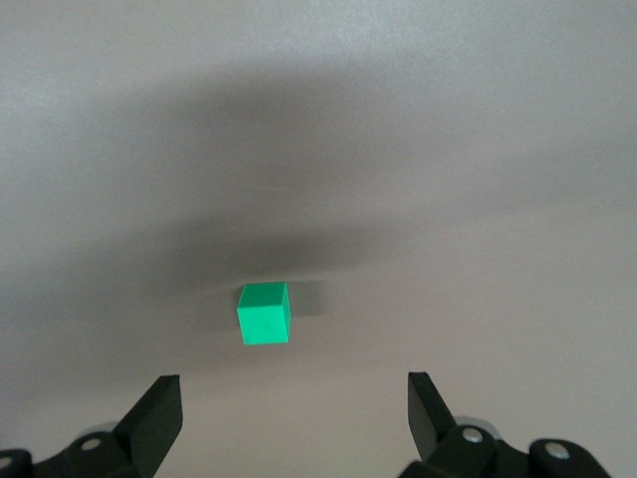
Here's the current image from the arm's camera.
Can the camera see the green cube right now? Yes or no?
Yes.
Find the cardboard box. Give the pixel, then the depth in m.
I can't find the cardboard box in this picture.
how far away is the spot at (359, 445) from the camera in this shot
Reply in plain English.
The camera is 0.400 meters from the spot at (359, 445).
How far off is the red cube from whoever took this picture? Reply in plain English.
This image doesn't seem to have a red cube in it.
